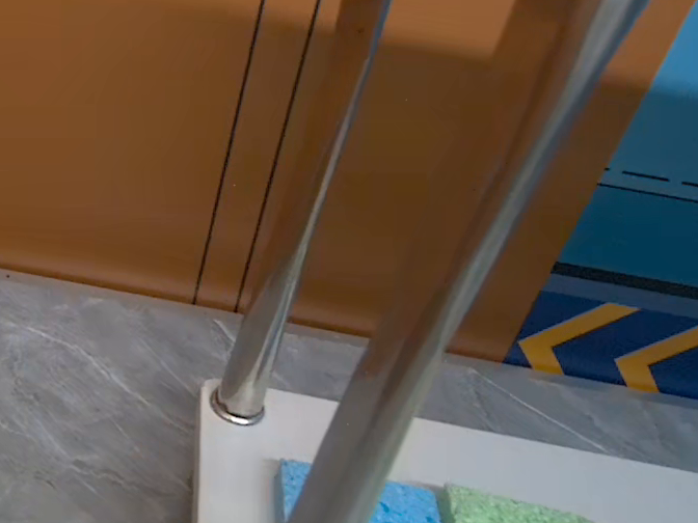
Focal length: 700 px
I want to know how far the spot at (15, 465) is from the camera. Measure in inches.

14.7in

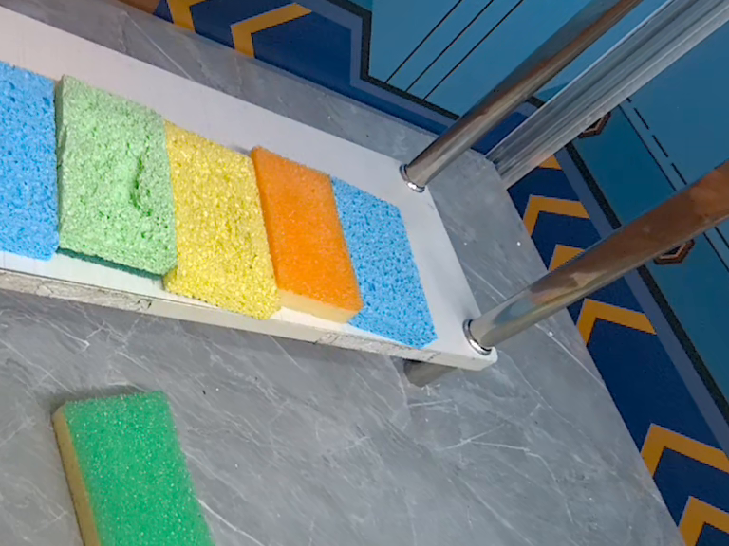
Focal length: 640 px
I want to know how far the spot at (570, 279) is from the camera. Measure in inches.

21.0in

